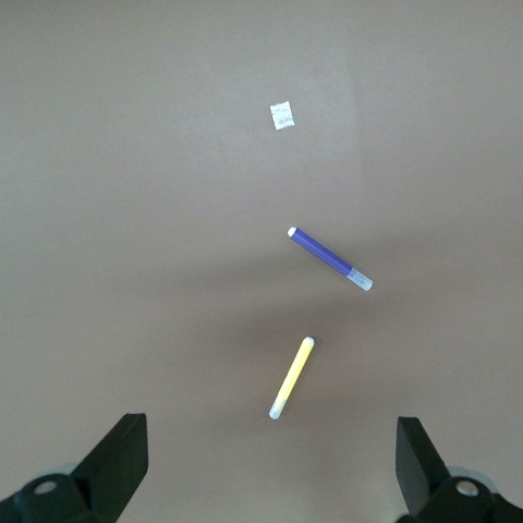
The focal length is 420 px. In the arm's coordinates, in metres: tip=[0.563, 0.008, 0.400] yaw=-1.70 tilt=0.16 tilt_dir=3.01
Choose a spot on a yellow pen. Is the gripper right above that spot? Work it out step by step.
Yellow pen: pixel (292, 377)
Where the gripper would land: (291, 239)
Offset right in the image ~ -0.004 m
Offset up in the image ~ -0.194 m
Image right, in the arm's axes = (cos(yaw), sin(yaw)) = (cos(-1.70), sin(-1.70)) = (-0.129, -0.992)
Image up, in the arm's axes = (-sin(yaw), cos(yaw)) = (0.992, -0.129)
Move = offset right * image right + offset up * image up = -0.004 * (-0.129, -0.992) + (-0.194) * (0.992, -0.129) = (-0.192, 0.029) m
New position = tip + move = (0.563, 0.008) + (-0.192, 0.029) = (0.371, 0.037) m
Distance to move = sqrt((-0.192)**2 + 0.029**2) = 0.194 m
Lined up (within 0.02 m)? 0.194 >= 0.02, so no
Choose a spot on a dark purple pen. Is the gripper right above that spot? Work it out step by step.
Dark purple pen: pixel (329, 257)
Where the gripper would land: (291, 239)
Offset right in the image ~ 0.050 m
Offset up in the image ~ -0.025 m
Image right, in the arm's axes = (cos(yaw), sin(yaw)) = (cos(-1.70), sin(-1.70)) = (-0.129, -0.992)
Image up, in the arm's axes = (-sin(yaw), cos(yaw)) = (0.992, -0.129)
Move = offset right * image right + offset up * image up = 0.050 * (-0.129, -0.992) + (-0.025) * (0.992, -0.129) = (-0.031, -0.046) m
New position = tip + move = (0.563, 0.008) + (-0.031, -0.046) = (0.532, -0.038) m
Distance to move = sqrt((-0.031)**2 + (-0.046)**2) = 0.055 m
Lined up (within 0.02 m)? 0.055 >= 0.02, so no
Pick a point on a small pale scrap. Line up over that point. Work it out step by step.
Small pale scrap: pixel (281, 116)
Where the gripper would land: (291, 239)
Offset right in the image ~ -0.009 m
Offset up in the image ~ 0.155 m
Image right, in the arm's axes = (cos(yaw), sin(yaw)) = (cos(-1.70), sin(-1.70)) = (-0.129, -0.992)
Image up, in the arm's axes = (-sin(yaw), cos(yaw)) = (0.992, -0.129)
Move = offset right * image right + offset up * image up = -0.009 * (-0.129, -0.992) + 0.155 * (0.992, -0.129) = (0.155, -0.011) m
New position = tip + move = (0.563, 0.008) + (0.155, -0.011) = (0.718, -0.003) m
Distance to move = sqrt(0.155**2 + (-0.011)**2) = 0.155 m
Lined up already (within 0.02 m)? 0.155 >= 0.02, so no
